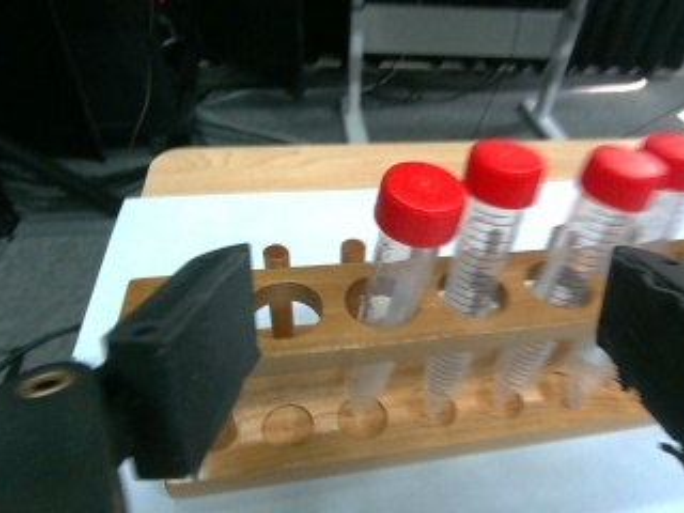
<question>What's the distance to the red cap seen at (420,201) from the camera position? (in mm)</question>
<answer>105 mm.</answer>
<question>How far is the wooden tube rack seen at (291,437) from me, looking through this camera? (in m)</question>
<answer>0.183 m.</answer>
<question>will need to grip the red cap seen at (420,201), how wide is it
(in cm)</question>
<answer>1.9 cm.</answer>
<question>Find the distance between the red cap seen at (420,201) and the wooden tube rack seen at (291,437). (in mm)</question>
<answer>123 mm.</answer>
